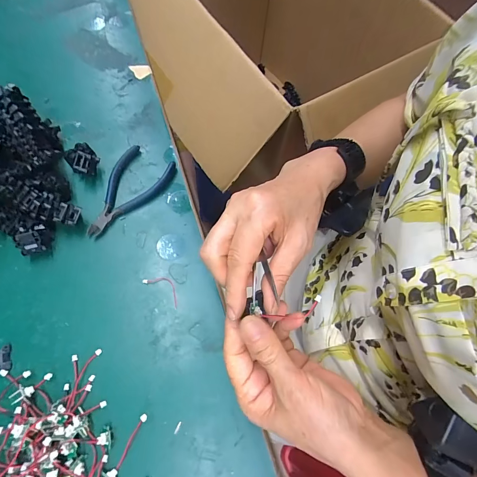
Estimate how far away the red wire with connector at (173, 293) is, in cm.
29.3
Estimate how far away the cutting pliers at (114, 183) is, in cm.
32.8
